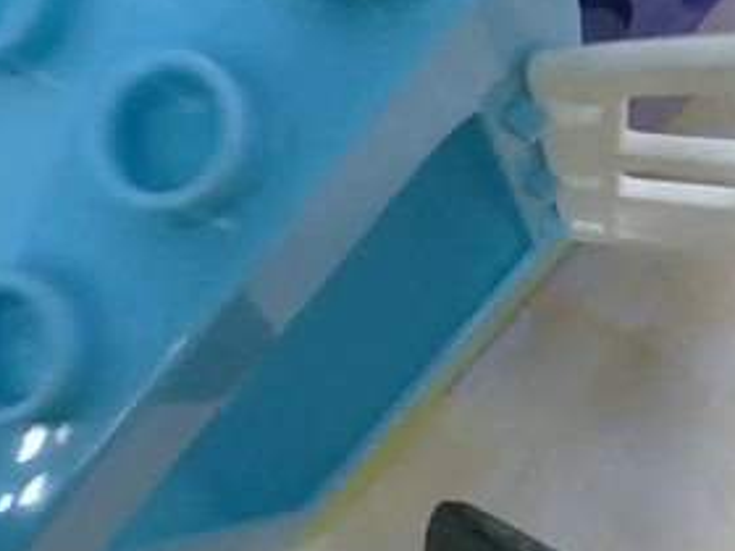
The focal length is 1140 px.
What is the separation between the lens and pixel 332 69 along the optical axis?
6.6 centimetres

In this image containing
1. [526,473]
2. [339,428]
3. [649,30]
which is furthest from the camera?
[526,473]

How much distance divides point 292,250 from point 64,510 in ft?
0.07

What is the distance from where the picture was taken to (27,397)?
0.07 m

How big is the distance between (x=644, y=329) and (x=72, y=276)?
123 mm

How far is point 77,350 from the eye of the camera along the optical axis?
0.07 m

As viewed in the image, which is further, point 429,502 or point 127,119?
point 429,502

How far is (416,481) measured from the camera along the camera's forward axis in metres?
0.18

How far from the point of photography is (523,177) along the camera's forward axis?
0.12 m

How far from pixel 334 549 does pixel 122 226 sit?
0.400 feet

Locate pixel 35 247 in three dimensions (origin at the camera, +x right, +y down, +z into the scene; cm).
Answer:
(-2.0, -0.2, 6.8)

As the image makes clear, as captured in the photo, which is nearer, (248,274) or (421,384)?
(248,274)

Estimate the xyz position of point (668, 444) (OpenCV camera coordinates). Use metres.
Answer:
(0.042, 0.025, 0.174)

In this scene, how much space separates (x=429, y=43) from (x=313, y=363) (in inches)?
2.74

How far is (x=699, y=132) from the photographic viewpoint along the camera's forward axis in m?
0.17

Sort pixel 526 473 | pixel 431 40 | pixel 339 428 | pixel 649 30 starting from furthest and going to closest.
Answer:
pixel 526 473 > pixel 339 428 > pixel 649 30 > pixel 431 40

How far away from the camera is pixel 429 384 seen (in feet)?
0.52

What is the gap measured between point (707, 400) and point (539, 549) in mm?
56

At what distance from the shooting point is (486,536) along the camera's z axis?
133mm

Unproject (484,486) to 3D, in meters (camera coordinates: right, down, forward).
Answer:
(0.017, 0.032, 0.177)

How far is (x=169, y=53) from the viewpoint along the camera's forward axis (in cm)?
6.4

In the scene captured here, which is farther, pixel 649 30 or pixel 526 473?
pixel 526 473

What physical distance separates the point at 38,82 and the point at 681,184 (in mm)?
67
